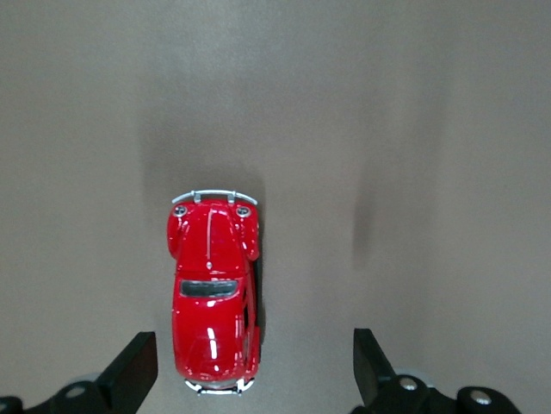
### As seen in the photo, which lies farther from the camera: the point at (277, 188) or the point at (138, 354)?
the point at (277, 188)

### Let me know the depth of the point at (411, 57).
around 6.6 inches

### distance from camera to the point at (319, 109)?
around 6.8 inches

